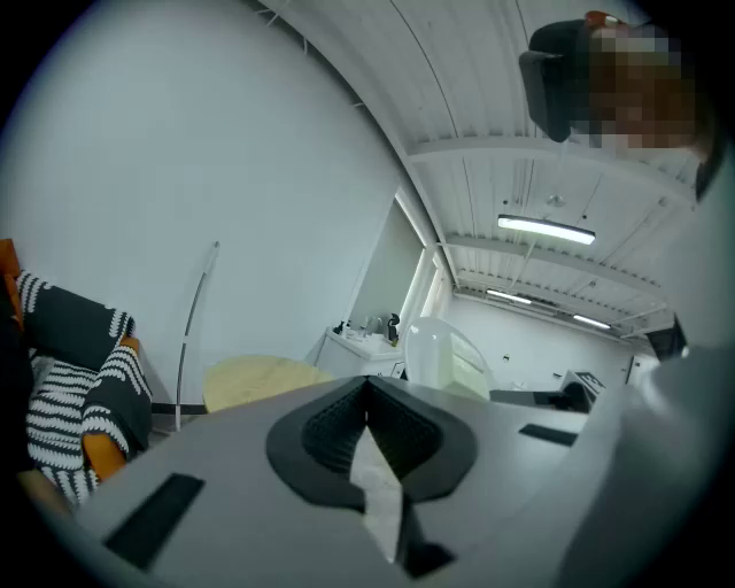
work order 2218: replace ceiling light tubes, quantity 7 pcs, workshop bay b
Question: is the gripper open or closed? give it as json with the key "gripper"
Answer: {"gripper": "closed"}

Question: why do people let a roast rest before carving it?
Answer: resting helps the meat hold on to its juices so it stays moist when you slice it.

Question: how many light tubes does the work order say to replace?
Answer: the work order calls for 7 pcs.

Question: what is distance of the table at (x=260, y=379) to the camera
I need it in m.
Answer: 0.52 m.

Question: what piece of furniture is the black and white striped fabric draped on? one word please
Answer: chair

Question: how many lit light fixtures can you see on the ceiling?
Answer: three lights

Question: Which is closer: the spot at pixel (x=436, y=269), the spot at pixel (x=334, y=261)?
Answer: The spot at pixel (x=334, y=261).

